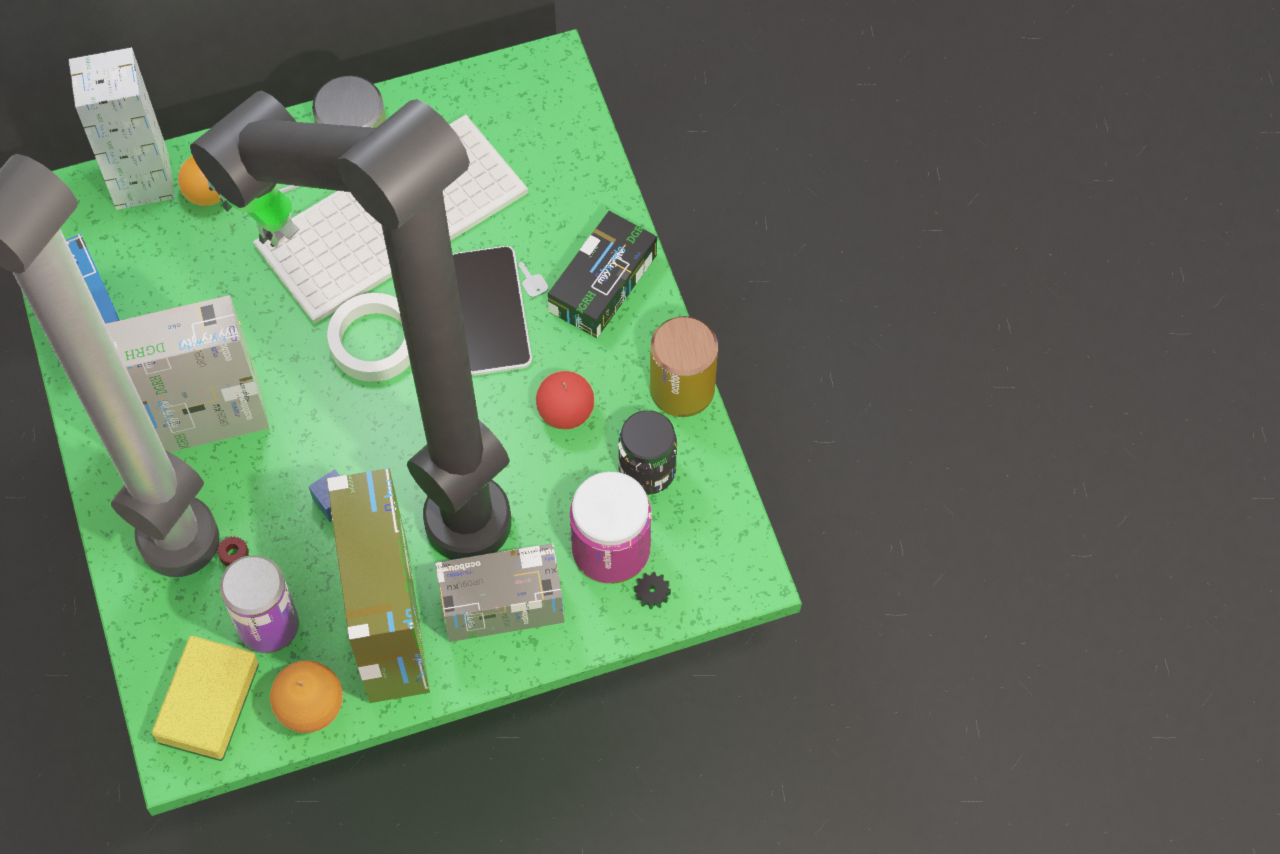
Range to the box at x=122, y=128? A rough figure will do. Answer in a sentence.
I'd say 2.5 m.
Range to the can at x=259, y=603? A rough figure will do. Answer in a sentence.
I'd say 2.3 m.
Range to the spot at x=1245, y=11? A rough figure will do. Answer in a sentence.
I'd say 3.6 m.
Range to the jar at x=610, y=527? A rough figure will do. Answer in a sentence.
I'd say 2.3 m.
Range to the spot at x=950, y=84? A rough figure will do. Answer in a sentence.
I'd say 3.5 m.
Range to the spot at x=223, y=779? A rough figure will do. Answer in a sentence.
I'd say 2.3 m.
How far away does the spot at x=690, y=361 sit from the point where this was shot? A rough figure will do. Tell me briefly.
2.4 m.
Which is nearer to us in this shot, the spot at x=448, y=197 or the spot at x=632, y=782? Answer in a sentence.
Pretty sure it's the spot at x=448, y=197.
